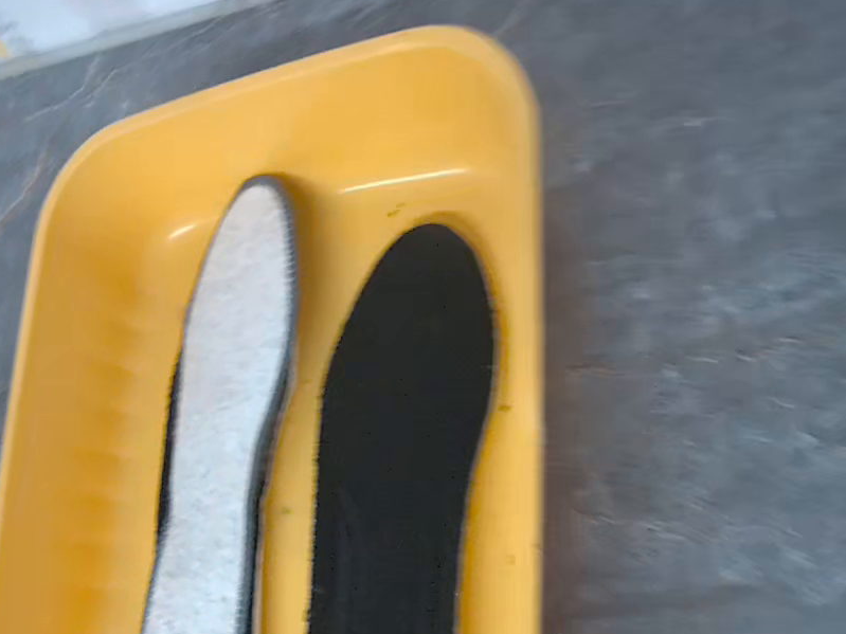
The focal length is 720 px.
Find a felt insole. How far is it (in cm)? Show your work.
Location: (413, 361)
Endpoints: (315, 520), (461, 538)
Size in pixels = √((461 − 315)² + (538 − 520)²) = 147 px
True size ≈ 6.4 cm
Depth = focal length × true size ÷ size in pixels = 720 × 6.4 ÷ 147 = 31.3 cm
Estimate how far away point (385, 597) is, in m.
0.294
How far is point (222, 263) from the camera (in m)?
0.357
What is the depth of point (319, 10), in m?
0.389
